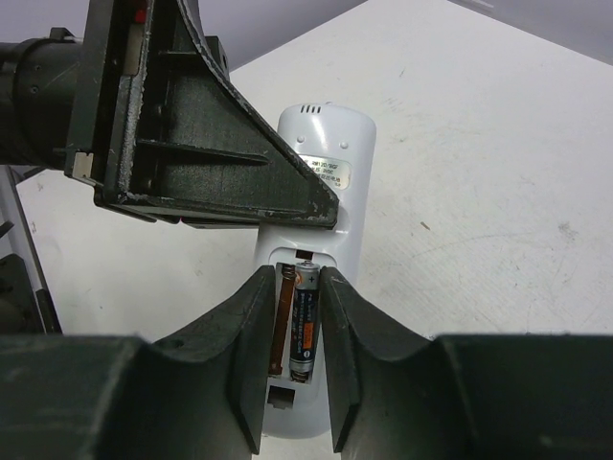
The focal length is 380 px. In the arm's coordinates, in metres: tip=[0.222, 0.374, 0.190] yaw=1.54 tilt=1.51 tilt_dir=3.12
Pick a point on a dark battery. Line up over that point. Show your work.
Dark battery: pixel (303, 344)
Going straight down, the gripper lands at: (297, 277)
Gap right in the picture ≈ 0.001 m
Gap up in the picture ≈ -0.022 m
Picture right, in the arm's axes = (cos(yaw), sin(yaw)) = (cos(1.54), sin(1.54)) = (0.031, 1.000)
Picture up, in the arm's axes = (-sin(yaw), cos(yaw)) = (-1.000, 0.031)
Move = gap right * picture right + gap up * picture up = 0.001 * (0.031, 1.000) + (-0.022) * (-1.000, 0.031) = (0.022, 0.000) m
New position = tip + move = (0.222, 0.374) + (0.022, 0.000) = (0.244, 0.374) m
Length of the move = sqrt(0.022^2 + 0.000^2) = 0.022 m
Lined up to begin with (within 0.02 m)? 0.022 >= 0.02, so no
